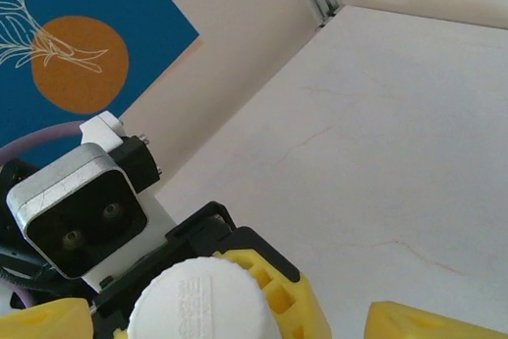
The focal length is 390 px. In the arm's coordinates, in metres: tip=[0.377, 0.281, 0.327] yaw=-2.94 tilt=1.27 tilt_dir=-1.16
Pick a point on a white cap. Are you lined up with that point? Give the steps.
White cap: pixel (203, 332)
Where the gripper would land if lowered straight down: (244, 327)
Error right in the image ≈ -0.008 m
Error up in the image ≈ -0.001 m
Image right, in the arm's axes = (cos(yaw), sin(yaw)) = (cos(-2.94), sin(-2.94)) = (-0.980, -0.200)
Image up, in the arm's axes = (-sin(yaw), cos(yaw)) = (0.200, -0.980)
Move = error right × image right + error up × image up = -0.008 × (-0.980, -0.200) + (-0.001) × (0.200, -0.980) = (0.008, 0.003) m
New position = tip + move = (0.377, 0.281) + (0.008, 0.003) = (0.385, 0.284) m
Length of the move = √(0.008² + 0.003²) = 0.009 m
Lined up (within 0.02 m)? 0.009 < 0.02, so yes
